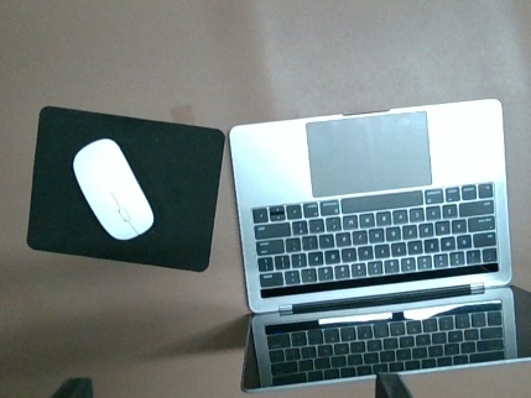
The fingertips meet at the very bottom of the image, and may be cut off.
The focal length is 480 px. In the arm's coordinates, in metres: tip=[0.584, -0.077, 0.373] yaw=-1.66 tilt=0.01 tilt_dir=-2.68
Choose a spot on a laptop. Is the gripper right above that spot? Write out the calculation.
Laptop: at (375, 213)
Going straight down, the gripper lands at: (256, 229)
Gap right in the image ≈ 0.133 m
Gap up in the image ≈ 0.015 m
Image right, in the arm's axes = (cos(yaw), sin(yaw)) = (cos(-1.66), sin(-1.66)) = (-0.089, -0.996)
Image up, in the arm's axes = (-sin(yaw), cos(yaw)) = (0.996, -0.089)
Move = gap right × image right + gap up × image up = 0.133 × (-0.089, -0.996) + 0.015 × (0.996, -0.089) = (0.003, -0.134) m
Goal = tip + move = (0.584, -0.077) + (0.003, -0.134) = (0.587, -0.211) m
Length of the move = √(0.003² + (-0.134)²) = 0.134 m
Lined up (within 0.02 m)? 0.134 ≥ 0.02, so no
